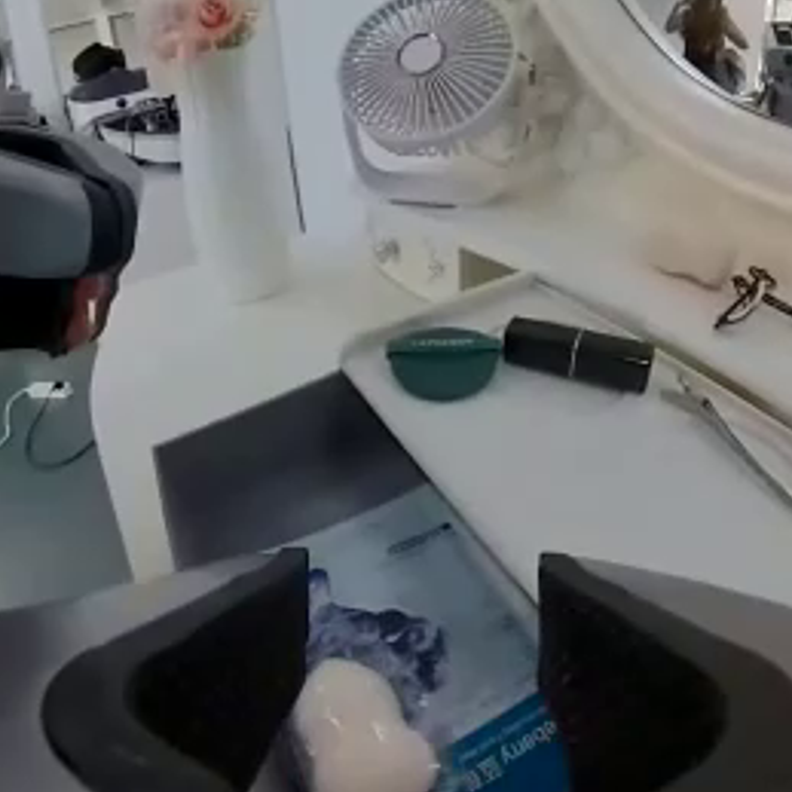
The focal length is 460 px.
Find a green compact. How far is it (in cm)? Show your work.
Location: (435, 362)
Endpoints: (389, 365), (496, 365)
Span in the image = 496 - 389 = 107 px
Real span ≈ 5.2 cm
Distance = focal length × real span / span in the image = 460 × 5.2 / 107 = 22.4 cm
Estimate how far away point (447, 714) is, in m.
0.154
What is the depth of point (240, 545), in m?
0.219
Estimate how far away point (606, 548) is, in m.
0.146
